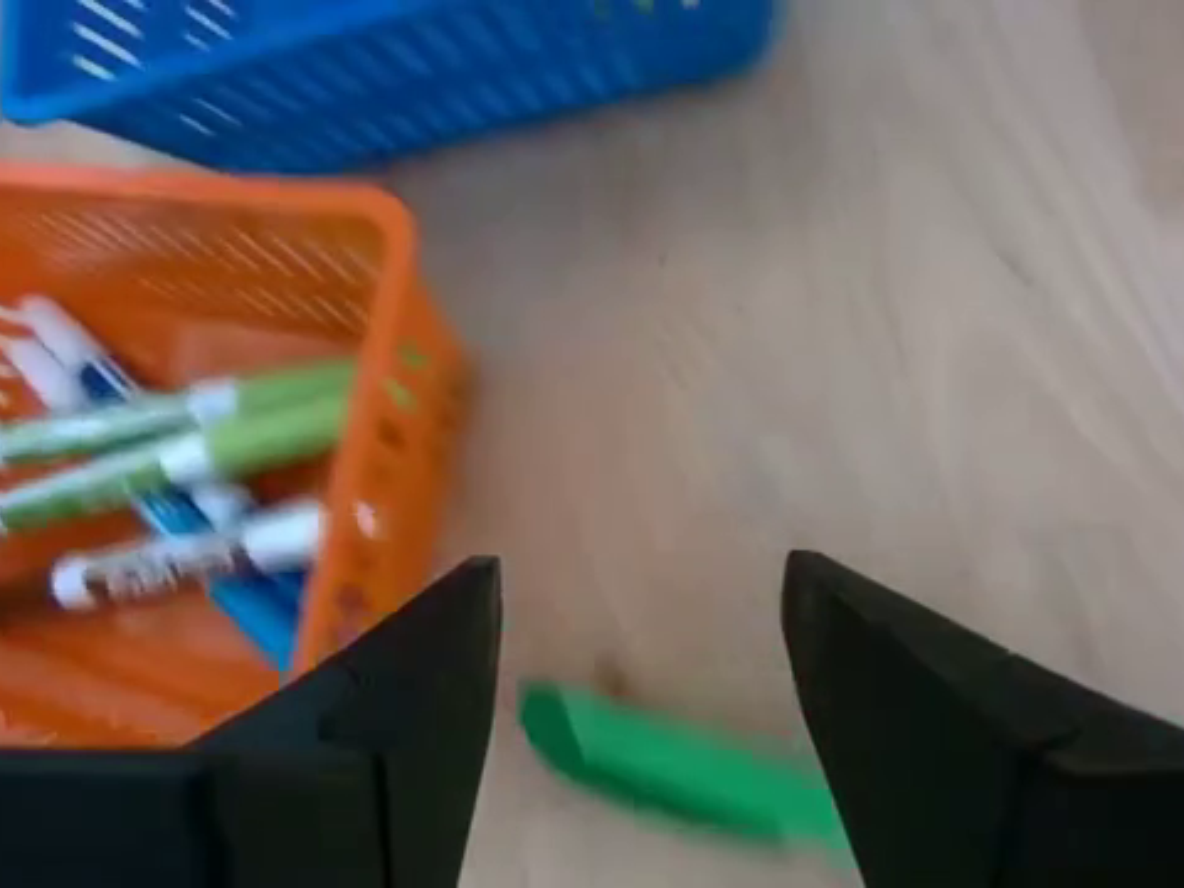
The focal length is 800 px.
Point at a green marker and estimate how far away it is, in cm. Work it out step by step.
Location: (679, 778)
Opposite edges: (671, 816), (698, 729)
Size in pixels = √((698 - 671)² + (816 - 729)²) = 91 px
Physical size ≈ 1.7 cm
Distance from the camera = focal length · physical size / size in pixels = 800 · 1.7 / 91 = 14.9 cm
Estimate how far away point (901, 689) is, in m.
0.07
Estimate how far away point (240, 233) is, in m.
0.14
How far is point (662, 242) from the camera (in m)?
0.17
